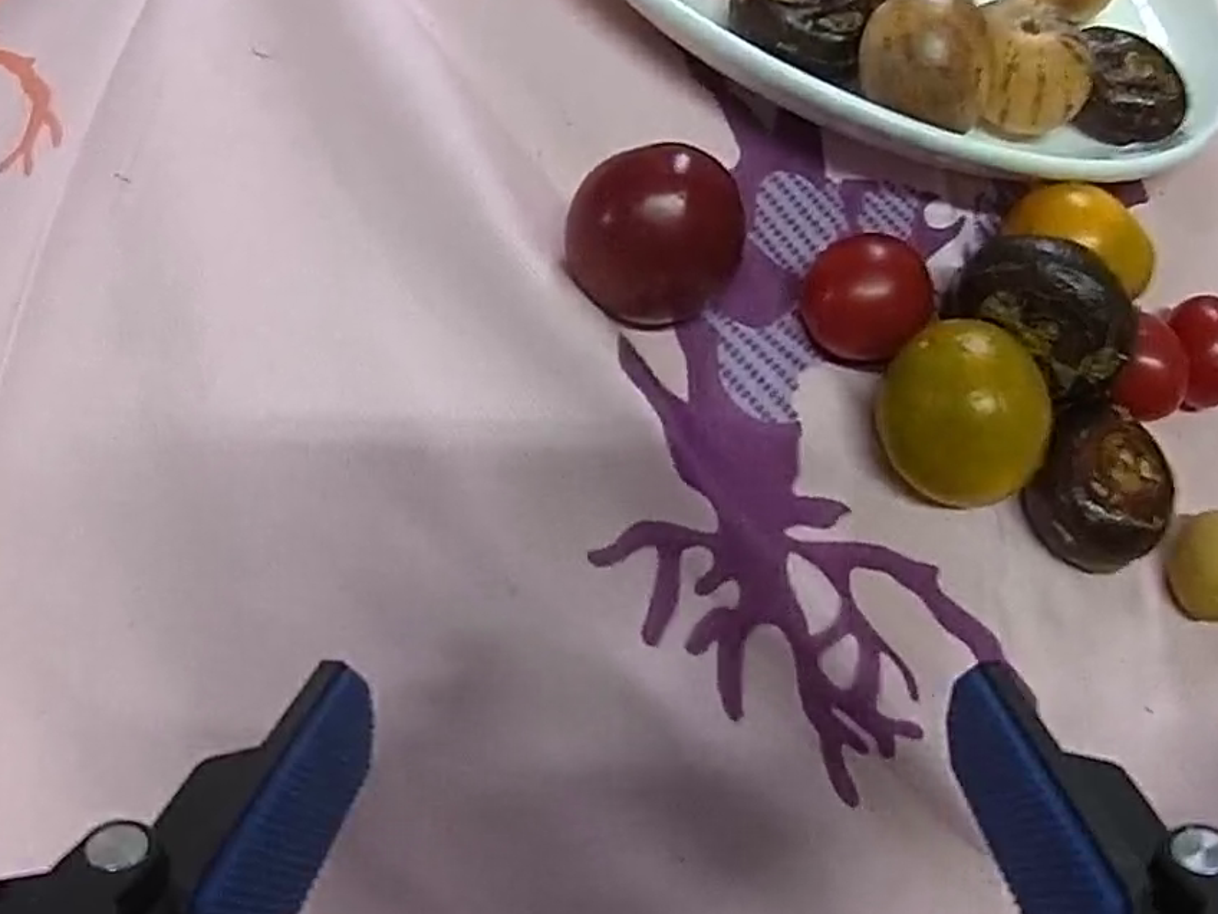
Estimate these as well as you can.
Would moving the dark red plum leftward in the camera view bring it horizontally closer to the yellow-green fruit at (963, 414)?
No.
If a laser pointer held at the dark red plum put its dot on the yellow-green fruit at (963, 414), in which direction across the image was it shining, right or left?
Right.
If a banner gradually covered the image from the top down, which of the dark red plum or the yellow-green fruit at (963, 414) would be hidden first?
The dark red plum.
